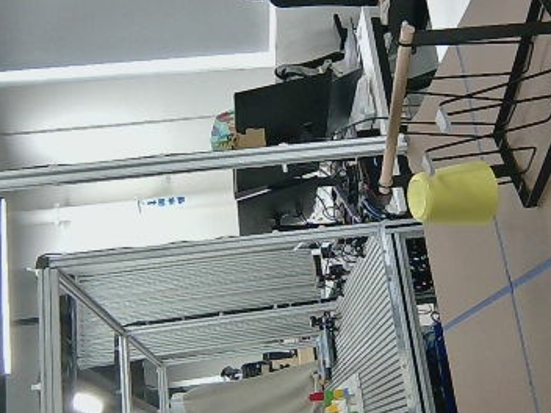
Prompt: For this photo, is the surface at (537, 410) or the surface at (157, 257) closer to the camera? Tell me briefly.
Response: Pretty sure it's the surface at (537, 410).

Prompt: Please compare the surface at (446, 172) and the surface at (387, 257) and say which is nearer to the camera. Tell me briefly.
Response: The surface at (446, 172) is closest.

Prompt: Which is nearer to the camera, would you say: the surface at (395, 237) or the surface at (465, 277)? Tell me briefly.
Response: The surface at (465, 277) is in front.

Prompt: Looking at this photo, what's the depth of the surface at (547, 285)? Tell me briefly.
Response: It's about 85.2 centimetres away.

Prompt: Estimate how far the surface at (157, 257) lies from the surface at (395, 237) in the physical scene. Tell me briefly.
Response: Looks like 72.9 centimetres.

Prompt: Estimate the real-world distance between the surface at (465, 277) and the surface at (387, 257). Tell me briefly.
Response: Close to 87.6 centimetres.

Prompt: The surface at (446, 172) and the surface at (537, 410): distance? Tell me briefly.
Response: roughly 36.2 centimetres

